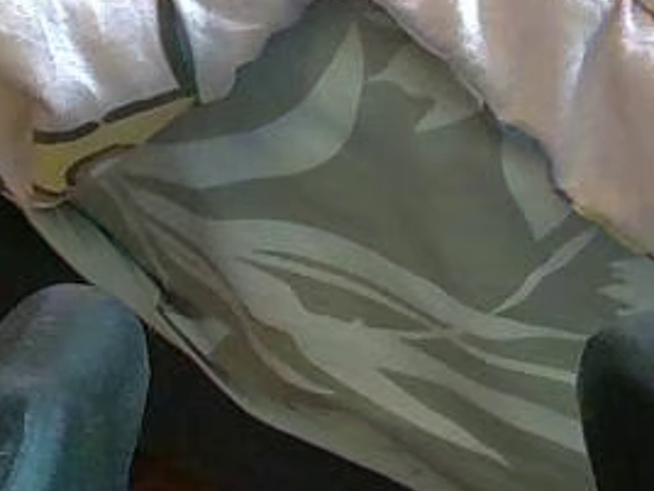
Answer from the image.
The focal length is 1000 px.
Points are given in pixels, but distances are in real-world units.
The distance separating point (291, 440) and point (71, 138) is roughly 26.1 centimeters.
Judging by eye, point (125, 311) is 9.9 centimeters from the camera.
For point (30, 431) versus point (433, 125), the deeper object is point (433, 125).
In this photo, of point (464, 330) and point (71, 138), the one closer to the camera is point (71, 138).
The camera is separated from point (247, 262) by 34.3 centimeters.
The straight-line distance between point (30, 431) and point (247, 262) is 27.6 centimeters.
